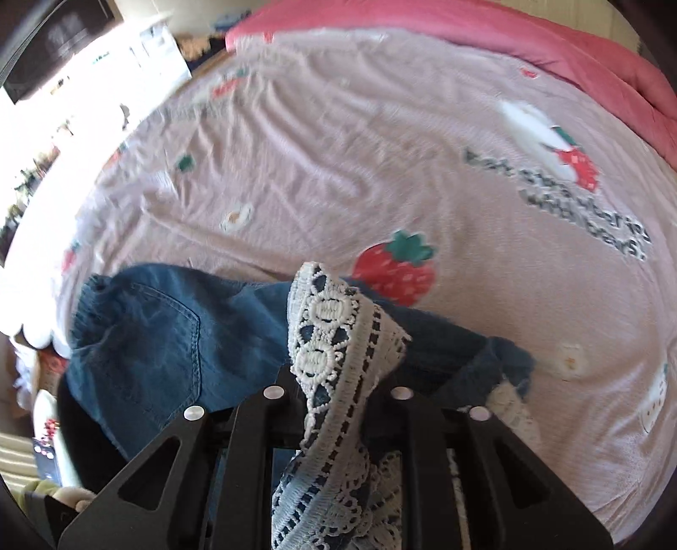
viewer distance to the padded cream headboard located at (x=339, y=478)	No padded cream headboard in view
